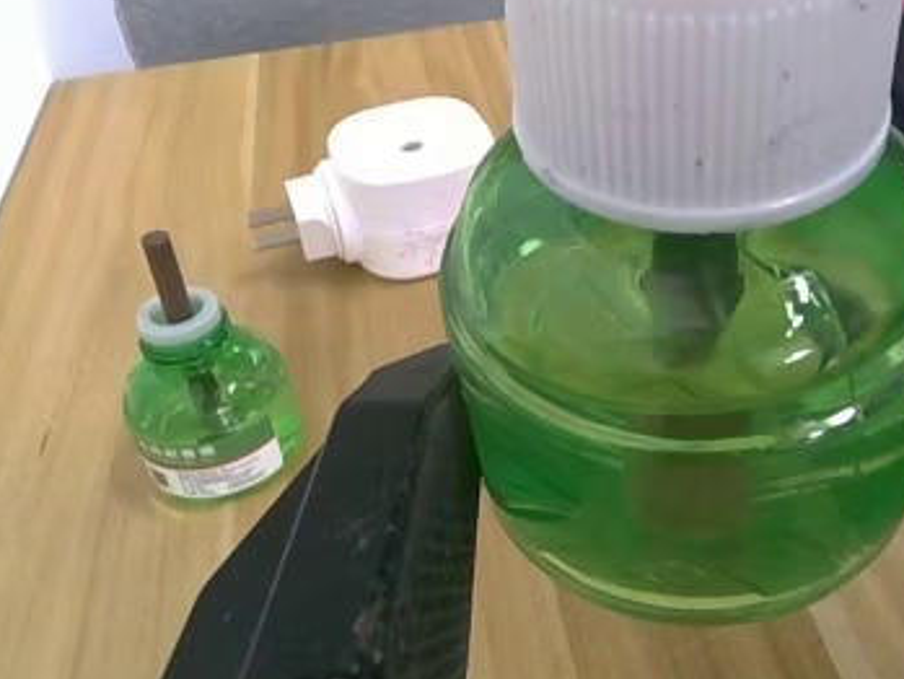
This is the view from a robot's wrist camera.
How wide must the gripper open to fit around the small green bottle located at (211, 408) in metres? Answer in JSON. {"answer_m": 0.036}
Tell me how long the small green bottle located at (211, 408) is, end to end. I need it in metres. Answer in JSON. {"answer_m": 0.074}
